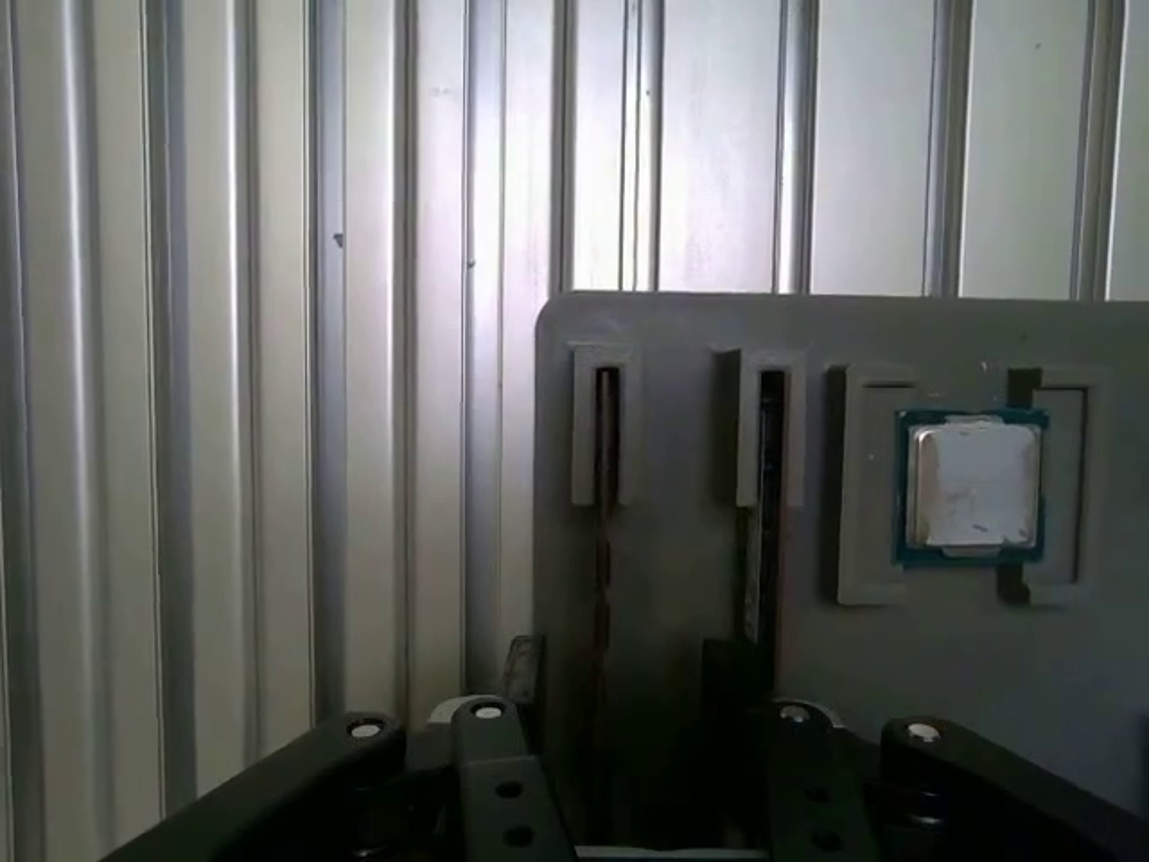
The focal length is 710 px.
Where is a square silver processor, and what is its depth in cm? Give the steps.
Position in the image: (975, 466)
Edge pixels: (971, 554), (975, 416)
Span in pixels = √((975 − 971)² + (554 − 416)²) = 138 px
Real span ≈ 3.3 cm
Depth = focal length × real span / span in pixels = 710 × 3.3 / 138 = 17.0 cm
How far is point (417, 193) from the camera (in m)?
0.179
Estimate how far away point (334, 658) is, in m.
0.187
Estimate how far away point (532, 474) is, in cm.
17.9
